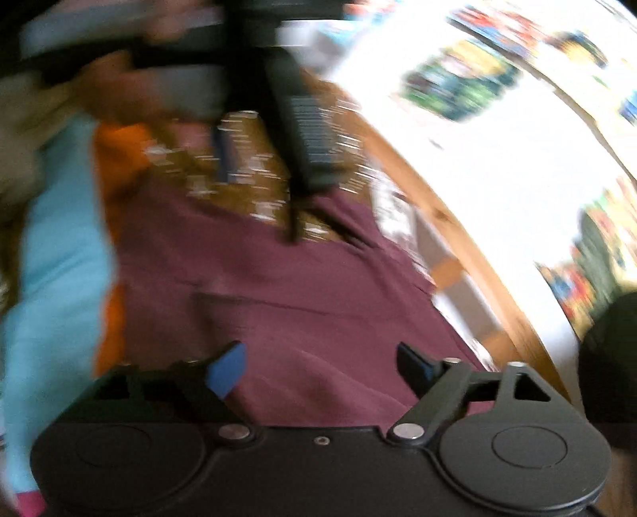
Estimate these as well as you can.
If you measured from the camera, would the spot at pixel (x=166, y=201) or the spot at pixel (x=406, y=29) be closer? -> The spot at pixel (x=166, y=201).
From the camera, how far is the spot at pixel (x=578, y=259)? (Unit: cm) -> Roughly 48.6 centimeters.
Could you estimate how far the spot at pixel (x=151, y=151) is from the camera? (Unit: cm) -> Roughly 26.8 centimeters.
